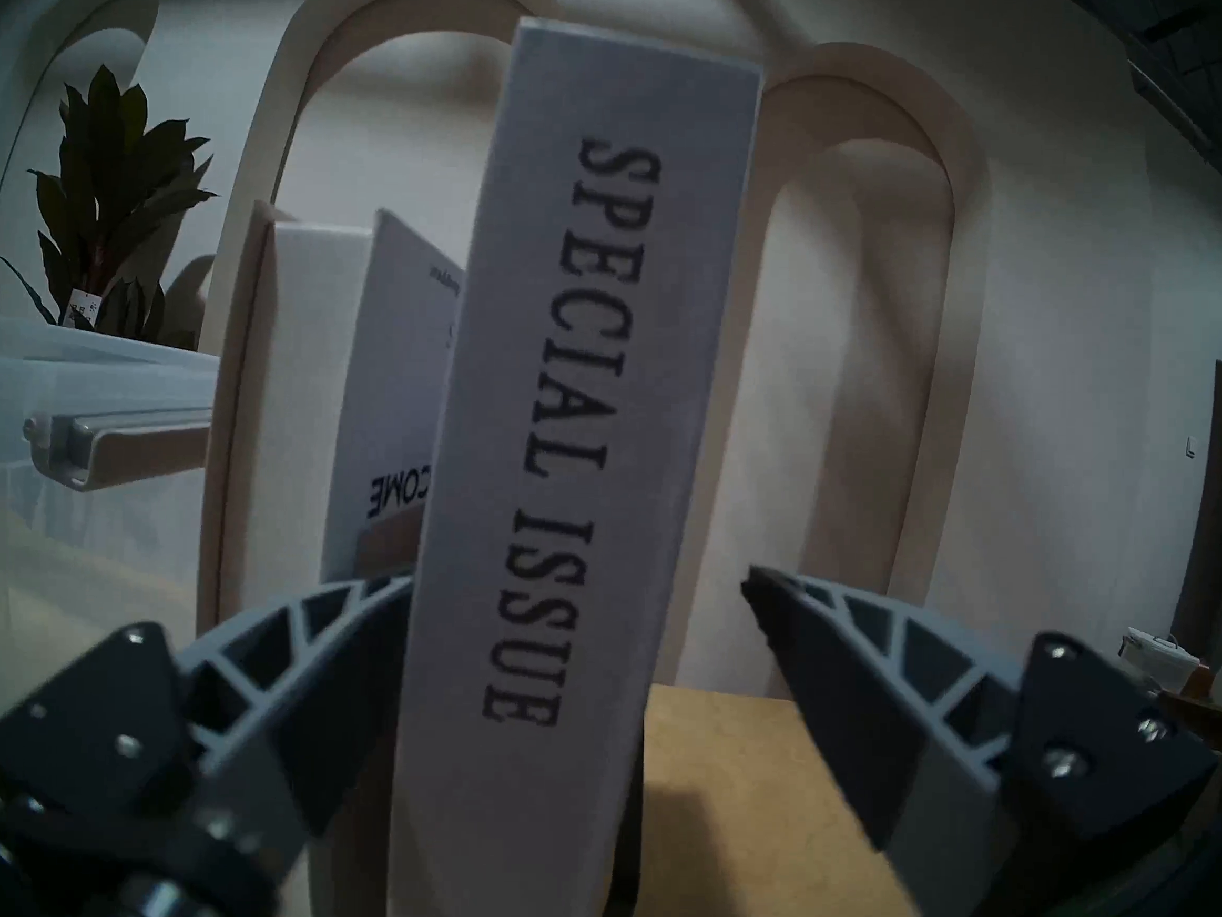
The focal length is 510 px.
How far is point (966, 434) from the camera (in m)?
1.369
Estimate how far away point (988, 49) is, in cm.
133.6
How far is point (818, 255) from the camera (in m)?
1.510
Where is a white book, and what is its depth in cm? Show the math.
Location: (606, 225)
Endpoints: (434, 478), (684, 521)
Span in pixels = √((684 − 434)² + (521 − 478)²) = 254 px
Physical span ≈ 4.0 cm
Depth = focal length × physical span ÷ span in pixels = 510 × 4.0 ÷ 254 = 8.0 cm
